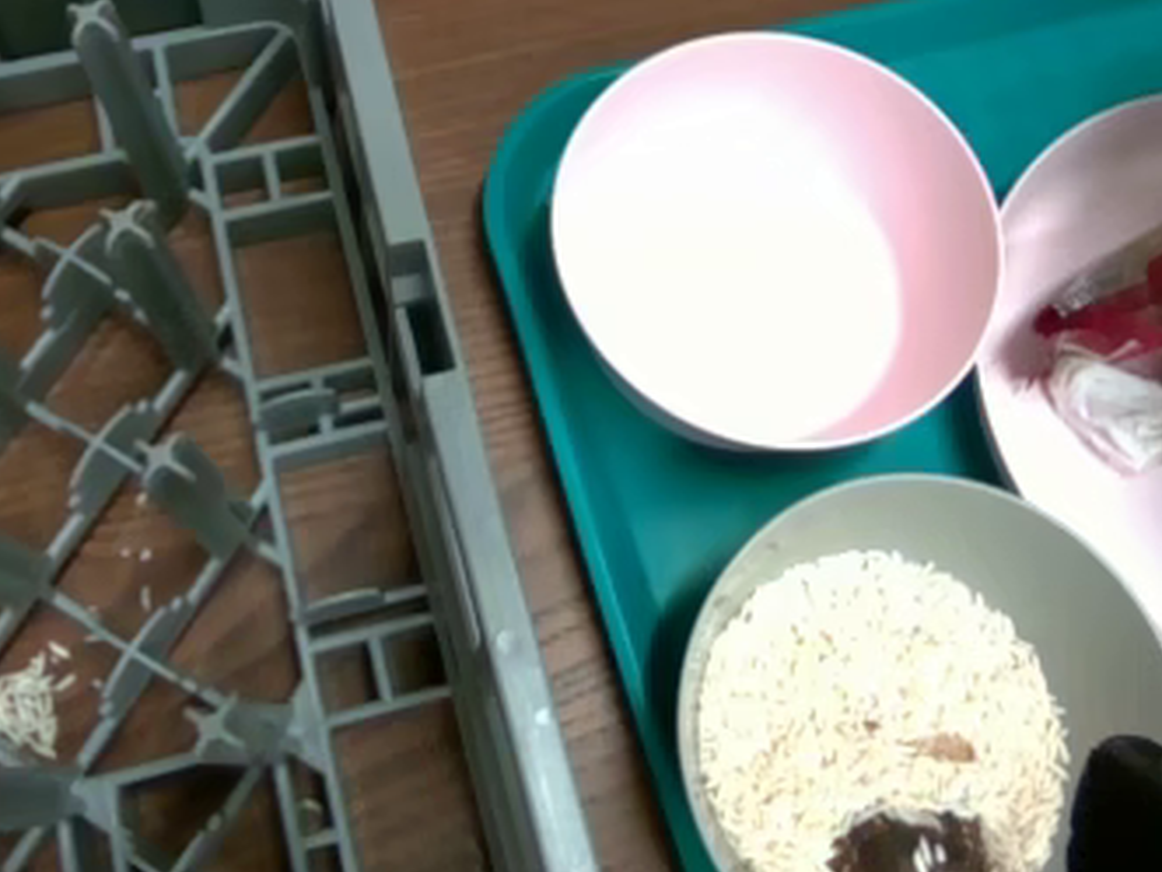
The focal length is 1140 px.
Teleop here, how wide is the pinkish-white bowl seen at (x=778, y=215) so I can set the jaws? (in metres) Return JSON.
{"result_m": 0.120}

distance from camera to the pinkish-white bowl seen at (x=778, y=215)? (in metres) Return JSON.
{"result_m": 0.340}

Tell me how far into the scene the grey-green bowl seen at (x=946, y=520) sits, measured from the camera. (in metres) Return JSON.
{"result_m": 0.286}

